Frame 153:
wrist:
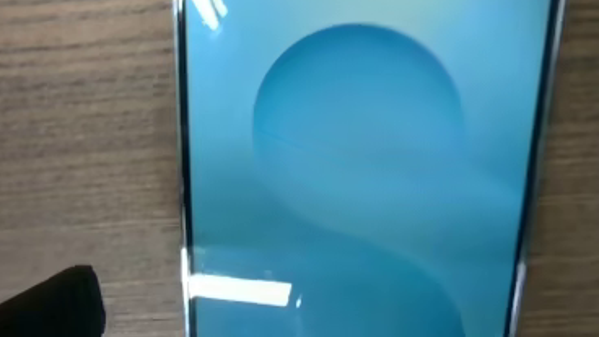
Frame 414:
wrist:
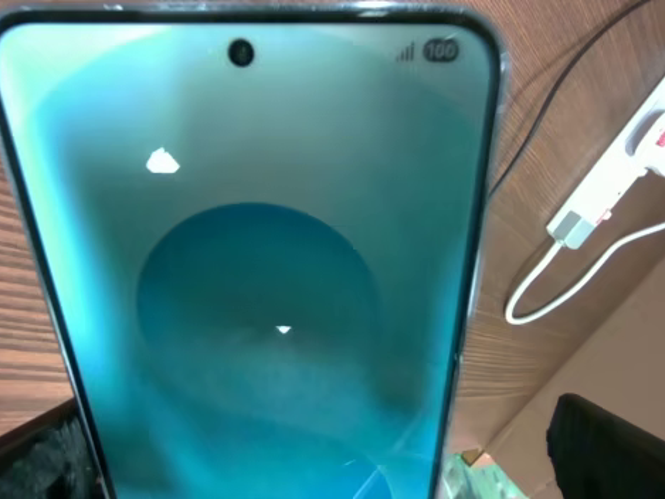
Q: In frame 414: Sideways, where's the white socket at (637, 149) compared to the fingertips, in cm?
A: That's 28.1 cm to the right.
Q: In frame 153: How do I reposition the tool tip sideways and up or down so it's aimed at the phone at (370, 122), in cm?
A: Move 0.2 cm to the right and 2.4 cm up to align with the phone at (370, 122).
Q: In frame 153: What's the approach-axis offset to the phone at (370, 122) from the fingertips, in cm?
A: Around 2.0 cm to go.
